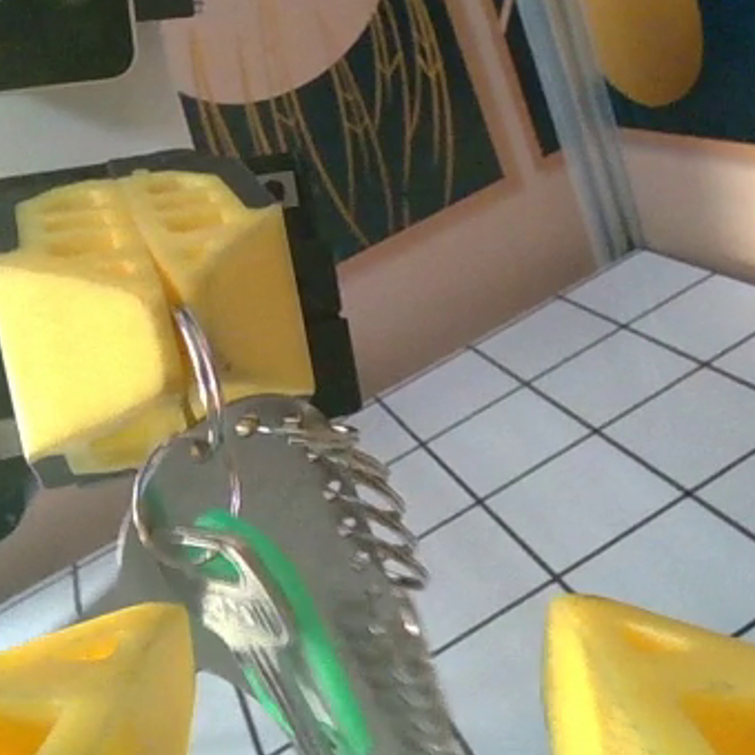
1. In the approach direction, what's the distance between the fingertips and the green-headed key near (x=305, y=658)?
about 2.3 centimetres
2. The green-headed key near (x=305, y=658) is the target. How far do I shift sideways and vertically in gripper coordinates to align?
0.8 centimetres left, then 2.7 centimetres down
